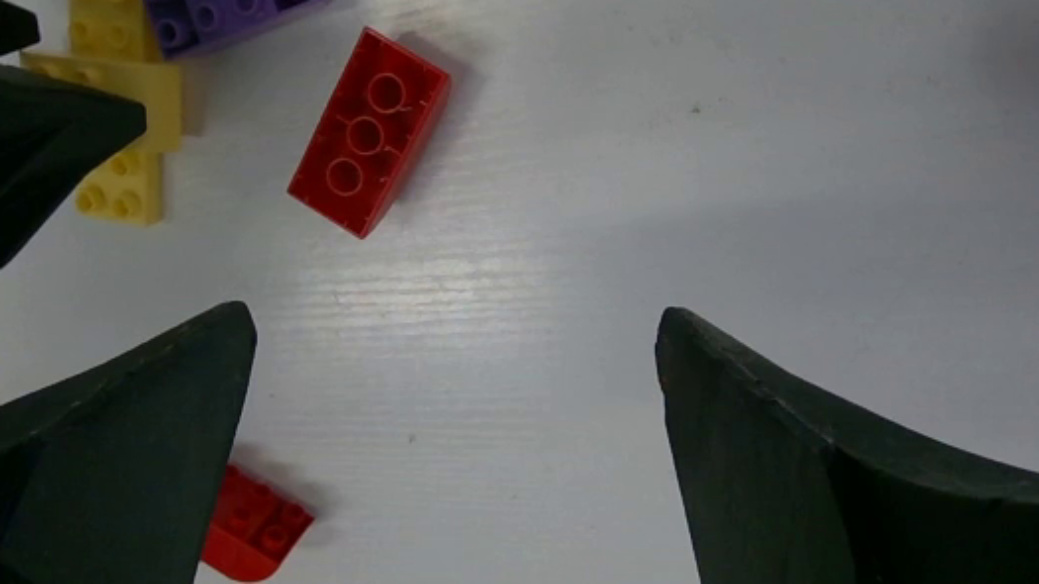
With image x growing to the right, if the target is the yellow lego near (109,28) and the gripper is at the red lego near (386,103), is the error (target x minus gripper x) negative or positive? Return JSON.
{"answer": "negative"}
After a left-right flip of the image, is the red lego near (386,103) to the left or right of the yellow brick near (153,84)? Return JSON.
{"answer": "left"}
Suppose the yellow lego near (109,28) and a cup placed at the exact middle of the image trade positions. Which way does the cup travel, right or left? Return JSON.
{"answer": "left"}
